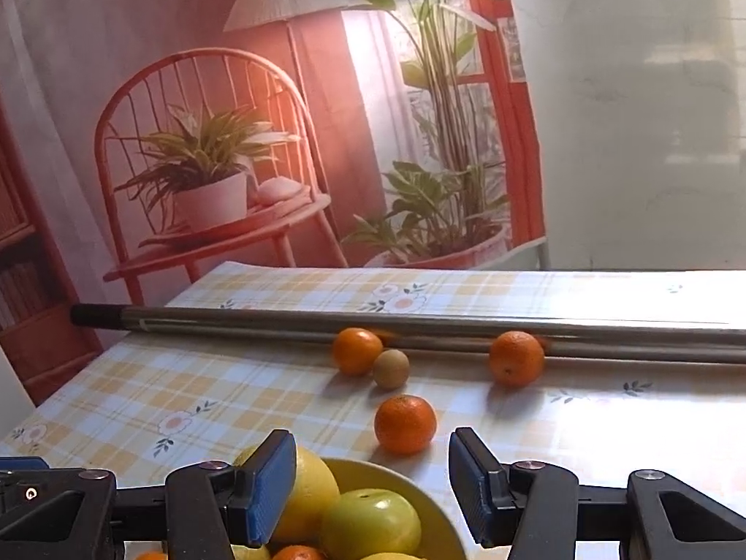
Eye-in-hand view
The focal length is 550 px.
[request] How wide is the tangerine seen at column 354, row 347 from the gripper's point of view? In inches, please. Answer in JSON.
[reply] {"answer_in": 1.3}
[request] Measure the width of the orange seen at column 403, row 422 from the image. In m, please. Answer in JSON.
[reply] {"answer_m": 0.038}
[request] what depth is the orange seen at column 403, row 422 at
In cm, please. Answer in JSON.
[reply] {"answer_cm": 31.9}
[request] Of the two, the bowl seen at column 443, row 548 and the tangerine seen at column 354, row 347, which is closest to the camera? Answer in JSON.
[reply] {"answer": "bowl"}
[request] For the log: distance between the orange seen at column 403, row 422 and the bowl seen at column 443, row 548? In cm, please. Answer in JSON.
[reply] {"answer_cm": 9.8}
